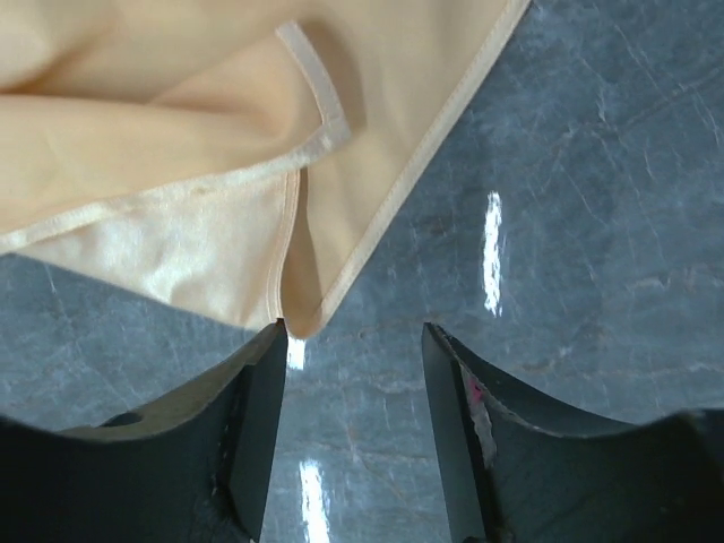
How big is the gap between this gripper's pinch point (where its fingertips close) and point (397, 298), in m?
0.051

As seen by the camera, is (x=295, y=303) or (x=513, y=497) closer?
(x=513, y=497)

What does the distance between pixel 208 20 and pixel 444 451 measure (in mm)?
181

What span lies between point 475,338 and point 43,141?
0.207 m

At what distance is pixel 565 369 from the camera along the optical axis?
19.3 cm

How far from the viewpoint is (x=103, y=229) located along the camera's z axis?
0.687 feet

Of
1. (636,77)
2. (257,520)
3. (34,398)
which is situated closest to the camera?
(257,520)

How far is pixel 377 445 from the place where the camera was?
0.218m

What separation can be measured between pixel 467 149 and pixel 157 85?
133 millimetres

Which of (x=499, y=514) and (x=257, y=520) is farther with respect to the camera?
(x=257, y=520)

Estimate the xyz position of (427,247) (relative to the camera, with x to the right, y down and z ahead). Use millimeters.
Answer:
(28, -11, 188)

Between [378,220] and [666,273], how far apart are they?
4.65 inches

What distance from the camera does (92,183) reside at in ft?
0.648

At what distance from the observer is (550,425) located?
0.067 meters

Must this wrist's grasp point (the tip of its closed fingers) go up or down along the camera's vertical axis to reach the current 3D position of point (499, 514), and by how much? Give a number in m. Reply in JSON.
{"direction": "down", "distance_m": 0.018}

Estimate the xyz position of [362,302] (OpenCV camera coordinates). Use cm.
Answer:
(0.1, 1.3, 19.9)

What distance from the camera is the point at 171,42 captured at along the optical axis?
0.181 meters

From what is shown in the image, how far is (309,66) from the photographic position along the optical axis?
6.55 inches

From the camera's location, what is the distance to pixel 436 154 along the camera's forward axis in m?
0.177

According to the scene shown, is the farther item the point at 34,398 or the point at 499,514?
the point at 34,398

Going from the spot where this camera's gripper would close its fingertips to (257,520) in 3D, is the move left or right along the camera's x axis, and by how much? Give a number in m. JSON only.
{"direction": "left", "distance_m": 0.022}

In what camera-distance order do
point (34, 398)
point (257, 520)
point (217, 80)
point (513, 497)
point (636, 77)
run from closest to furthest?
point (513, 497), point (257, 520), point (636, 77), point (217, 80), point (34, 398)

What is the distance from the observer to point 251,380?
9.7cm

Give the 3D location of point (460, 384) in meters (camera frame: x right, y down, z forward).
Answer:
(0.022, 0.024, 0.094)

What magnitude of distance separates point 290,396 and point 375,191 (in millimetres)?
109

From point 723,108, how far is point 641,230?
4.9 centimetres

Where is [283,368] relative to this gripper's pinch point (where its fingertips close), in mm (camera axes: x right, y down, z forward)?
(-22, 9, -12)
